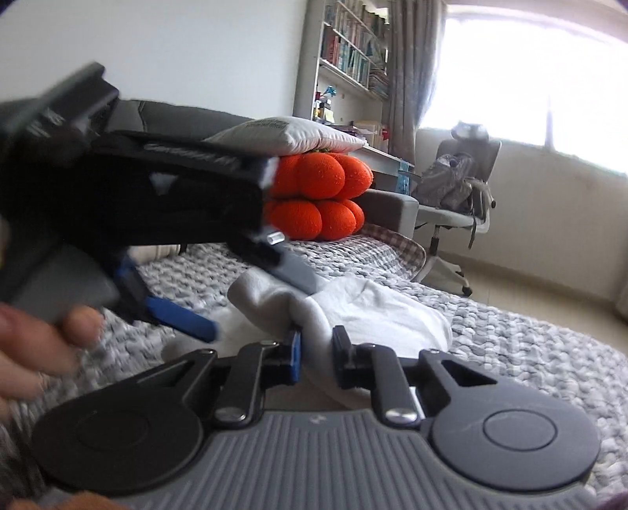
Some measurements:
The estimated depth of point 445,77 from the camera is 189cm.
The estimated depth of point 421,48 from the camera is 175cm.
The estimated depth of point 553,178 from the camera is 156cm.
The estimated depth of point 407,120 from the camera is 200cm.
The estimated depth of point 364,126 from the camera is 199cm.
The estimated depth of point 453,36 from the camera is 173cm.
